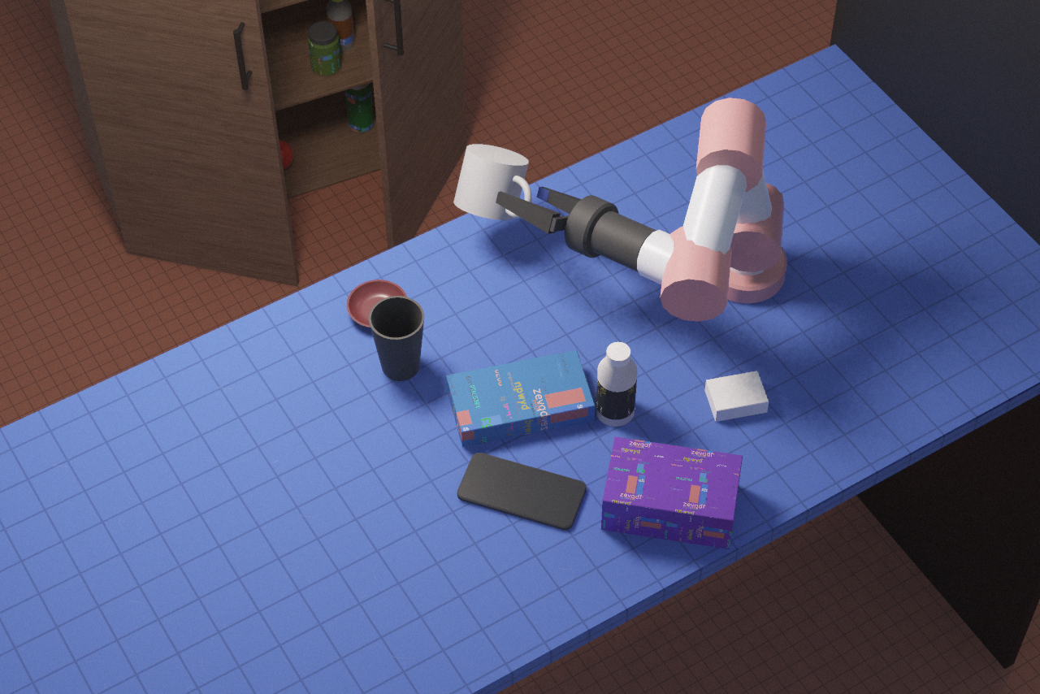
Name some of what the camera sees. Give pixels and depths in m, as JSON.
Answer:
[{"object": "cup", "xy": [397, 336], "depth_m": 2.630}, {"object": "box", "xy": [671, 492], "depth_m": 2.437}]

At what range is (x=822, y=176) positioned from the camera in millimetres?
2842

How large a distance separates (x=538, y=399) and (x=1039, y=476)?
903 mm

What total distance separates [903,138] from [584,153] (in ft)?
4.297

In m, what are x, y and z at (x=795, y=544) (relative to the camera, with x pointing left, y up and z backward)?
(-0.491, -0.351, -3.545)

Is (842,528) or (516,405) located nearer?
(516,405)

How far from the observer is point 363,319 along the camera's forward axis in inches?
105.60

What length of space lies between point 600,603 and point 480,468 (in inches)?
9.56

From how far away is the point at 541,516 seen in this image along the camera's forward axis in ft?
8.157

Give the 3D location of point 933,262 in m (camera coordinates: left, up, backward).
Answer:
(-0.571, 0.117, -2.745)

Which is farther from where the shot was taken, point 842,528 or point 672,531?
point 842,528

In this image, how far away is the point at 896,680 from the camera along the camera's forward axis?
3.380m

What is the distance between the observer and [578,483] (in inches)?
99.04

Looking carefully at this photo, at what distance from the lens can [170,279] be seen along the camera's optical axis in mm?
3922

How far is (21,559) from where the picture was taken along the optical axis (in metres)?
2.461

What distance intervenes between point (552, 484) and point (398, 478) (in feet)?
0.642

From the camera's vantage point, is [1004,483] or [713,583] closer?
[1004,483]

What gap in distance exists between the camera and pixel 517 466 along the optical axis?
99.67 inches
